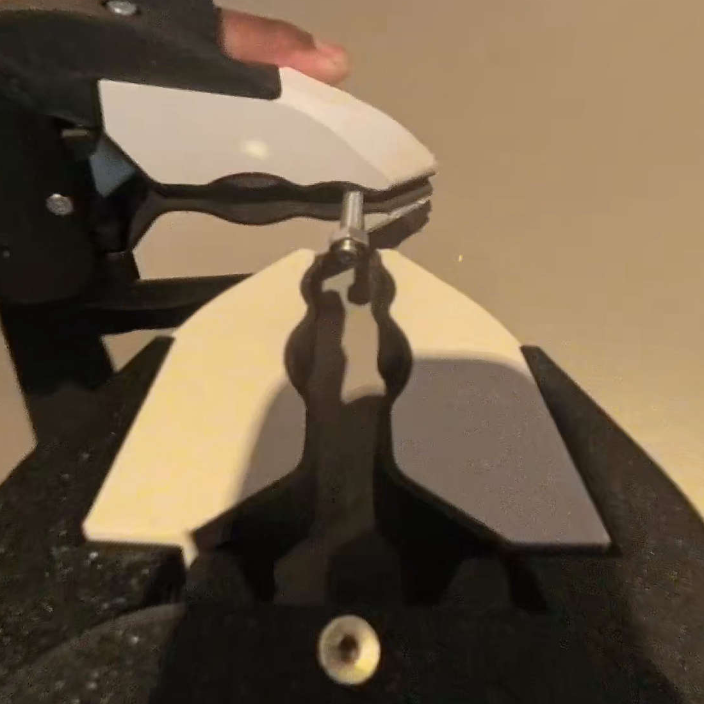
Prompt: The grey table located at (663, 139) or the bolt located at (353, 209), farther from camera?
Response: grey table

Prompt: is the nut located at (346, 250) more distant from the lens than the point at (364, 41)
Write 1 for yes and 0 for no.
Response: 0

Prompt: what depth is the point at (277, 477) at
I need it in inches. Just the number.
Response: 2.8

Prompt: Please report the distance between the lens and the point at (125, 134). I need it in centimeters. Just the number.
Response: 11.7

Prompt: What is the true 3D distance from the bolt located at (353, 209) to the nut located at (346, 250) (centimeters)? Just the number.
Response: 1.6

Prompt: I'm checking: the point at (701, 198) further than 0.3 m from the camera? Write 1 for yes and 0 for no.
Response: 0

